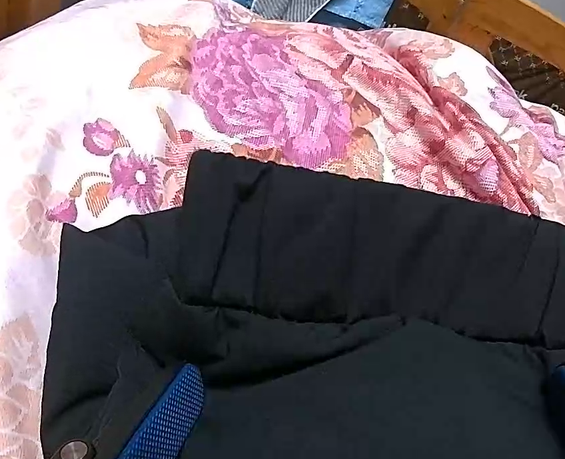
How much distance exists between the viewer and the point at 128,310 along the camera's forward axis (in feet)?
0.414

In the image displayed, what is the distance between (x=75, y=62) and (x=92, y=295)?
0.166m

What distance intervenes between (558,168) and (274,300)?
262mm

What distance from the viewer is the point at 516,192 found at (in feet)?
0.789

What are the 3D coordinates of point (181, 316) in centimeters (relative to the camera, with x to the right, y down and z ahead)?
(-3.4, 2.7, 12.8)

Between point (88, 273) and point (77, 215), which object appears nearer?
point (88, 273)

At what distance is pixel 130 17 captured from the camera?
0.262m

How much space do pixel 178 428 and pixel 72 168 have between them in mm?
132

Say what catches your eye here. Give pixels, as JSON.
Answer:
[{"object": "large black garment", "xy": [370, 251]}]

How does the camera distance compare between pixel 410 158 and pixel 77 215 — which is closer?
pixel 77 215

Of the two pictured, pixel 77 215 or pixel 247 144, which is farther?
pixel 247 144

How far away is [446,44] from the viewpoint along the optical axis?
1.020 feet

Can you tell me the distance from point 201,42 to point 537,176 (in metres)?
0.264

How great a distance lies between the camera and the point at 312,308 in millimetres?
133

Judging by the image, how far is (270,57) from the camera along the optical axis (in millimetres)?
282

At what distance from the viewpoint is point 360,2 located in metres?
0.667

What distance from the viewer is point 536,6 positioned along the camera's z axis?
0.314 metres

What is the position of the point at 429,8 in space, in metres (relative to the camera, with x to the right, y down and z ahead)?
(0.266, -0.444, 0.683)
